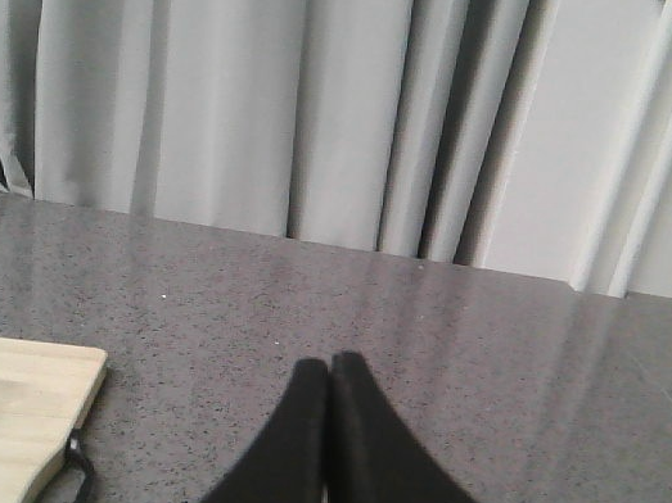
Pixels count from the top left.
Q1. Need the closer of the point at 207,300 and the point at 645,73 to the camera.
A1. point at 207,300

Q2. Estimate the camera's range to the point at 519,96. (Unit: inches)
A2. 27.9

Q3. I'm checking: the point at 276,240 further than 54 inches from the camera?
A3. no

Q4. Need depth of the point at 103,77 from the camera. (Unit: inches)
A4. 27.5

Q5. Work out how far the point at 501,490 is from the camera's viewpoint. (Unit: inches)
A5. 16.0

Q6. How far away from the viewer does the point at 415,130 sit, in inches?
A6. 27.9

